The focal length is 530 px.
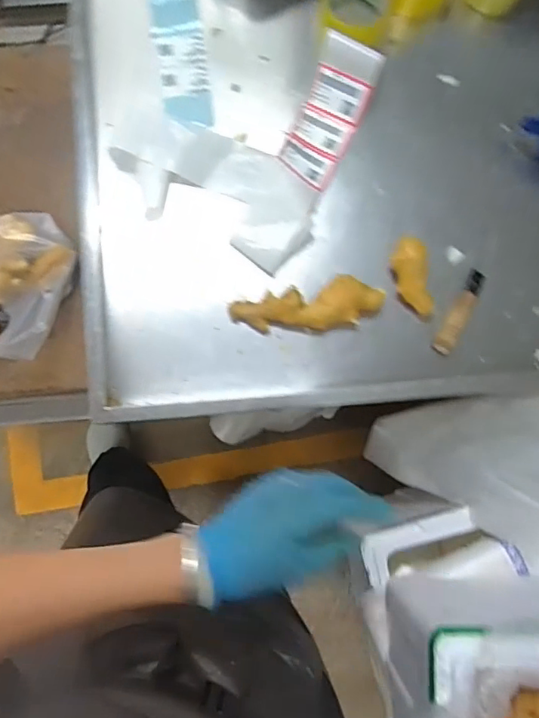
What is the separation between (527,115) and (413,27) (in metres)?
0.186

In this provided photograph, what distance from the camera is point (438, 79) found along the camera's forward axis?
26.55 inches

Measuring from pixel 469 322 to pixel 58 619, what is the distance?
0.528 meters

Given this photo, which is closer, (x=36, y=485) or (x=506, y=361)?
(x=506, y=361)

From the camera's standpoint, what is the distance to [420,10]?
70.1cm

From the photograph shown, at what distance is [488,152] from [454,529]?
0.510 metres

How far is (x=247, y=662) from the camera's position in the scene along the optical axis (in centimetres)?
42.9

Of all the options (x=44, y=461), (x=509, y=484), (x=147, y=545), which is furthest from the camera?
(x=44, y=461)

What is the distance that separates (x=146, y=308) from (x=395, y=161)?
36.0 cm

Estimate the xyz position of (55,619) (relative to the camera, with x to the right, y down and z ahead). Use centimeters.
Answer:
(-14.5, 17.6, 35.3)

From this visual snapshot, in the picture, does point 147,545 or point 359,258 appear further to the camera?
point 359,258

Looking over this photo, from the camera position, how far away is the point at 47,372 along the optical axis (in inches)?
34.98

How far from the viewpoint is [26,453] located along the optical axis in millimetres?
1365

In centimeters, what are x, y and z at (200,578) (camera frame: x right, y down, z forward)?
(-4.9, 15.7, 37.2)

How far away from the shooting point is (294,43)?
0.724 m

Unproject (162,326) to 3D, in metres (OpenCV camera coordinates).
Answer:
(-0.130, -0.040, 0.642)

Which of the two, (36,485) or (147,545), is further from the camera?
(36,485)

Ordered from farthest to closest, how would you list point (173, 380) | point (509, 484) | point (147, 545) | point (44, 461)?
point (44, 461), point (509, 484), point (173, 380), point (147, 545)

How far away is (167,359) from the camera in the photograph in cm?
63.4

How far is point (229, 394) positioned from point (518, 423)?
386mm

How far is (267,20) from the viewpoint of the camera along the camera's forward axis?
29.43 inches

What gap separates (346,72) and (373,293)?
28.1 cm

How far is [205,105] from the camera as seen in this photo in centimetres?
68.2
